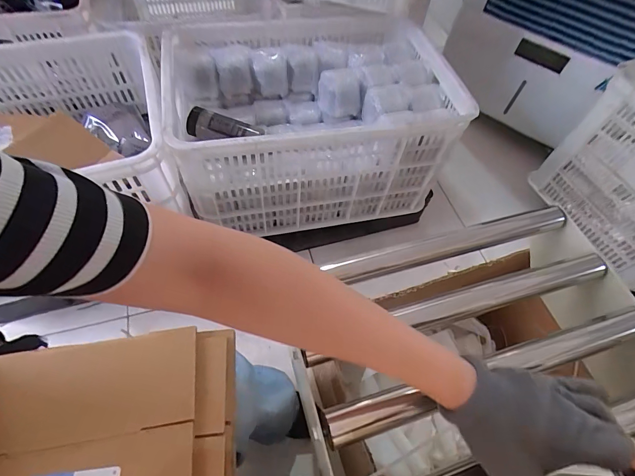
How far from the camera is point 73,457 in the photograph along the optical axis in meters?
0.298

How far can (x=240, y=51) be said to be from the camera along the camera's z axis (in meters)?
0.768

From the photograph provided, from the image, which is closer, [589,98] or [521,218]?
[521,218]

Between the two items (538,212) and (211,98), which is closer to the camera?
(538,212)

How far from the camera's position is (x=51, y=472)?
290 mm

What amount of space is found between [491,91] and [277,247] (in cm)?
112.0

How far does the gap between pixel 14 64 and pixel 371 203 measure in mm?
834

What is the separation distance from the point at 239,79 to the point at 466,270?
660 mm

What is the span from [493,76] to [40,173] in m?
1.203

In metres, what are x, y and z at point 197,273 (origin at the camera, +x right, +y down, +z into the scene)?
(-0.079, 0.023, 0.224)

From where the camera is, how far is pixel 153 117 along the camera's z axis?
588 mm

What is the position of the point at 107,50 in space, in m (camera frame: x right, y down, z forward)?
(-0.458, -0.407, 0.740)

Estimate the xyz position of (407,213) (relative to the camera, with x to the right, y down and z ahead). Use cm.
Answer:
(23.8, -6.6, 91.2)

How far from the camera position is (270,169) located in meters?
0.679

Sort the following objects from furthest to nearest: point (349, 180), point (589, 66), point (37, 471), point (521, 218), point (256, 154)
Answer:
point (589, 66) > point (349, 180) > point (256, 154) > point (521, 218) > point (37, 471)

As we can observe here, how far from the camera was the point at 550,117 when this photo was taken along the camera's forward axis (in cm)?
106.8

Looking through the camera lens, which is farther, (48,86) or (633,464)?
(48,86)

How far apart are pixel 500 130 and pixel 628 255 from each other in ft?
1.800

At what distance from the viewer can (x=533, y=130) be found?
43.79 inches

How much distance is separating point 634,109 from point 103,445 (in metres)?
1.042

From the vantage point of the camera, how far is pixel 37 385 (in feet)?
1.094

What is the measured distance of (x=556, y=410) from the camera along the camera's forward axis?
24.8 centimetres

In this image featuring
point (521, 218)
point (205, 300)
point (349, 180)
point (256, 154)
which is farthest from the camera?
point (349, 180)
